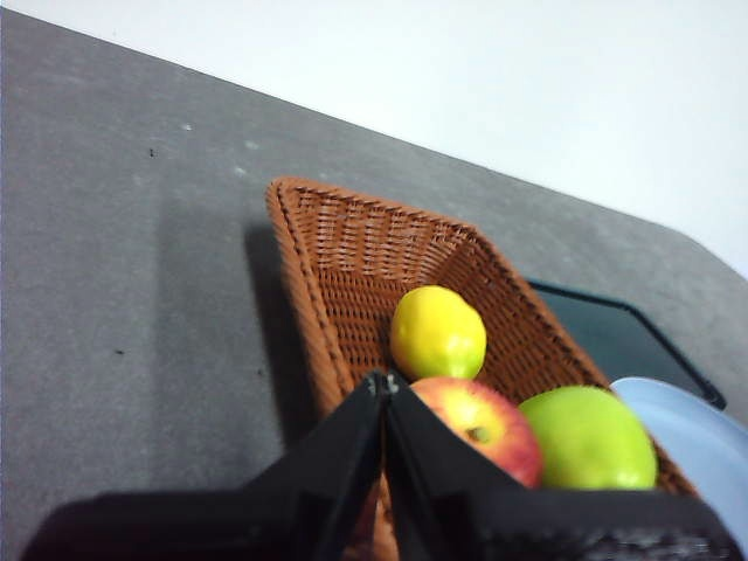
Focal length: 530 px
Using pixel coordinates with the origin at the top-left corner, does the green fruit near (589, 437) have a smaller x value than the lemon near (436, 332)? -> no
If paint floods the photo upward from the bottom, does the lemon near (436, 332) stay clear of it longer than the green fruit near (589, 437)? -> yes
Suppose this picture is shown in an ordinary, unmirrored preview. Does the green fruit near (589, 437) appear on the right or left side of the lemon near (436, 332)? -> right
